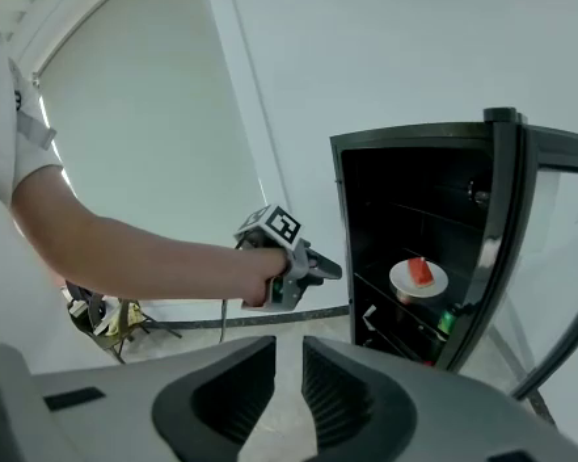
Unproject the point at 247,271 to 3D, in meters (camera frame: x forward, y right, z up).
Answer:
(0.255, -0.056, -0.053)

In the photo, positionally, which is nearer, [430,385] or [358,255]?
[430,385]

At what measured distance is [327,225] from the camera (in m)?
0.967

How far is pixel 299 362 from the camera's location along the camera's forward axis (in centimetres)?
98.1

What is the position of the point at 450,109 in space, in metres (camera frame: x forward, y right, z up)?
(0.649, 0.699, 0.546)

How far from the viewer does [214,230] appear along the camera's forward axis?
42.24 inches

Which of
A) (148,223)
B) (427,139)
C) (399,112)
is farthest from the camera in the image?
(148,223)

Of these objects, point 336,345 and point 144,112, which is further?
point 144,112

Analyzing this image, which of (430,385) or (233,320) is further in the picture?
(233,320)

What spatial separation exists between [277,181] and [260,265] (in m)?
0.692

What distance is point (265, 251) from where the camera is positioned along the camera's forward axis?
286 millimetres

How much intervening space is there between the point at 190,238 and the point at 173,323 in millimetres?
847

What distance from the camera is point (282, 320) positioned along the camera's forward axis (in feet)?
4.105

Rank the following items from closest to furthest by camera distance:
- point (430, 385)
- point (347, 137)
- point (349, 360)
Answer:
1. point (430, 385)
2. point (349, 360)
3. point (347, 137)

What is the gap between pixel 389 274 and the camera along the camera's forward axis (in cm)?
50.7

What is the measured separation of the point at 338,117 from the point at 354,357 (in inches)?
34.95

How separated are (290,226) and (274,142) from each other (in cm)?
64.8

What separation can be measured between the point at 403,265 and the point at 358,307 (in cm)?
22.2

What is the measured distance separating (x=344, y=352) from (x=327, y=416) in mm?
38

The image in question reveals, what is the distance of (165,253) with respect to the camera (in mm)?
203

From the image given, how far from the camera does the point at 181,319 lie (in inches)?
53.86

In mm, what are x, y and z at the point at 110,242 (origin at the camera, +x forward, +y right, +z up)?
(167, -186, -9)

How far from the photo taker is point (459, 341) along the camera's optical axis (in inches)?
8.61
